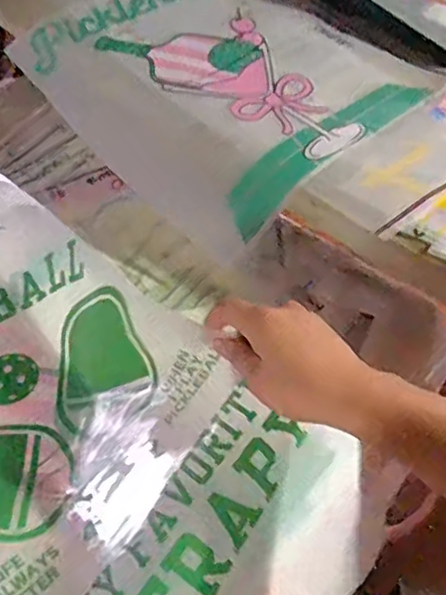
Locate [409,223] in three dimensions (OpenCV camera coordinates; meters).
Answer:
(0.160, -0.064, 0.516)

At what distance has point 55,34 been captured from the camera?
70.5 centimetres

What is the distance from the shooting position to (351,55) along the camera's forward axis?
2.260ft

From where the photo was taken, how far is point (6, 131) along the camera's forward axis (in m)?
0.726

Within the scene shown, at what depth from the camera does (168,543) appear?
16.01 inches

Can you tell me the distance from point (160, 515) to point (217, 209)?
11.46 inches

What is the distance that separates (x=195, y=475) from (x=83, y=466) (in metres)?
0.113

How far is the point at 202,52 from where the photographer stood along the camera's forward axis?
682 mm

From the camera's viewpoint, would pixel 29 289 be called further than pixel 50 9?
No

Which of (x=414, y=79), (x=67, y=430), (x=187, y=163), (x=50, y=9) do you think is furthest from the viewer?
(x=50, y=9)

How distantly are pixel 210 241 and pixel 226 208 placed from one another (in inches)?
1.42

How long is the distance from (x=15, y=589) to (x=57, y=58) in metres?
0.532

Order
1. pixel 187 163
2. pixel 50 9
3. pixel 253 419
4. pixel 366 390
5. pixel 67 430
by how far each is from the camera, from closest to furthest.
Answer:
pixel 366 390 < pixel 253 419 < pixel 67 430 < pixel 187 163 < pixel 50 9

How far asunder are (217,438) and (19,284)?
0.938 ft

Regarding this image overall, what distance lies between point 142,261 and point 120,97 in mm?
177

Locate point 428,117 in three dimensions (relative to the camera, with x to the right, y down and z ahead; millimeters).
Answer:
(206, -181, 602)

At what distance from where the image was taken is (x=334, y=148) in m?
0.578

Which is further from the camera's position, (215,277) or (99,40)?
(99,40)

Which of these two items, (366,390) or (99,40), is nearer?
(366,390)

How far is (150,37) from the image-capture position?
27.45 inches

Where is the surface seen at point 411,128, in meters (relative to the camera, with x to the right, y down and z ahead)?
(0.186, -0.166, 0.593)

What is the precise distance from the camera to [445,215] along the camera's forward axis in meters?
0.522

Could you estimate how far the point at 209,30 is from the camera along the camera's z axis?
0.711 meters
